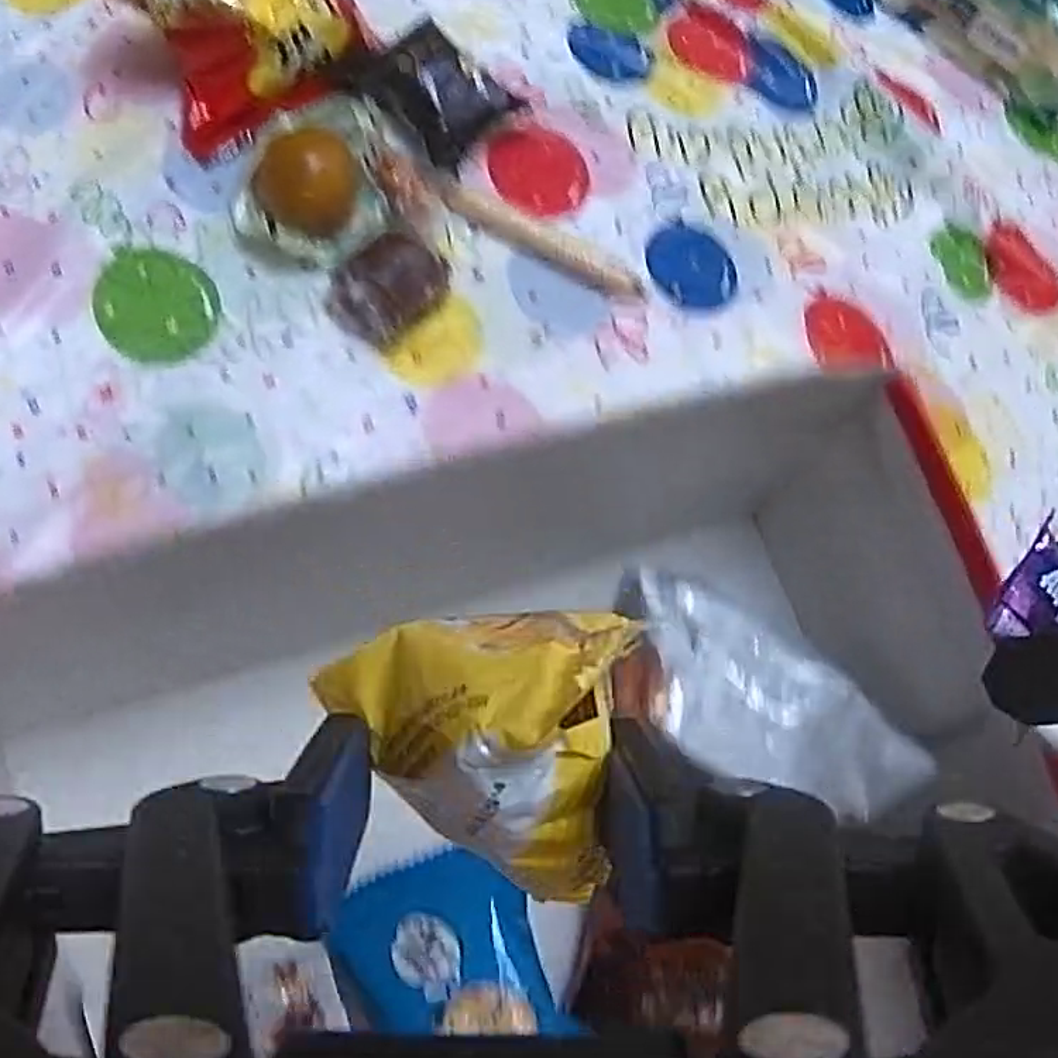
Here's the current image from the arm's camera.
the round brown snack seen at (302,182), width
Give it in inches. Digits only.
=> 1.5
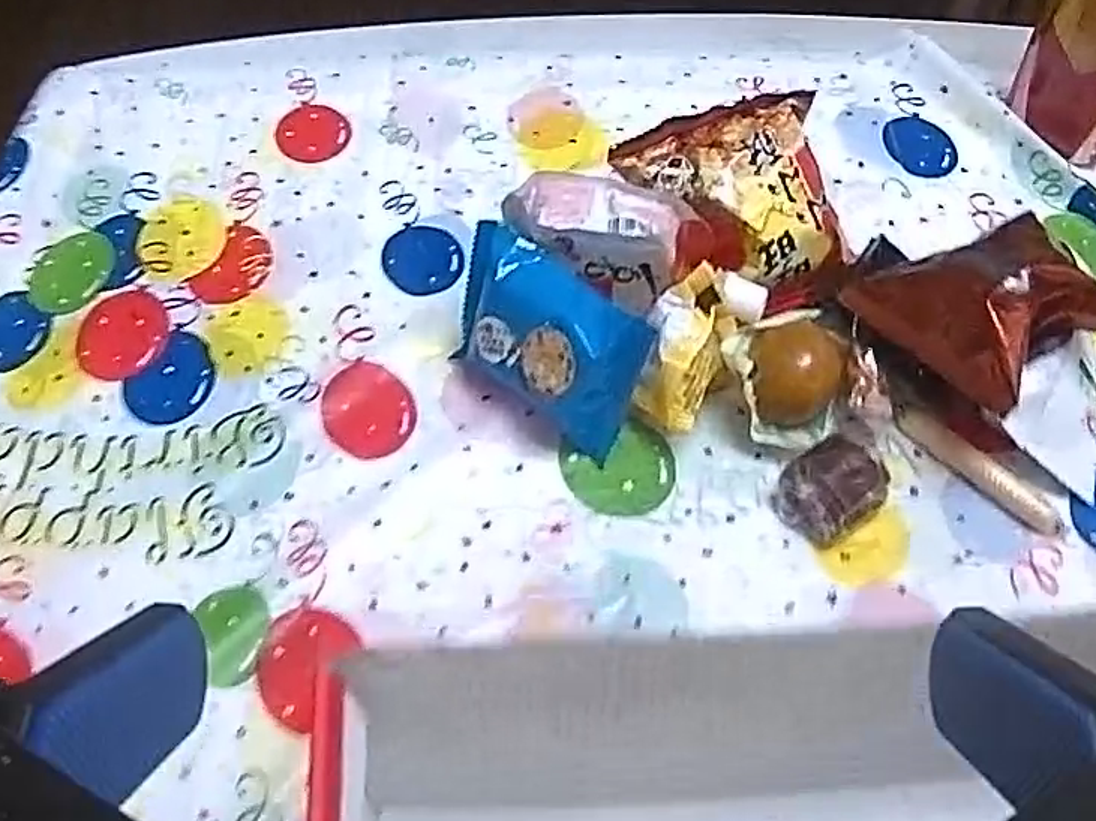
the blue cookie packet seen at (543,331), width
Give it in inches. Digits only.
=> 2.0
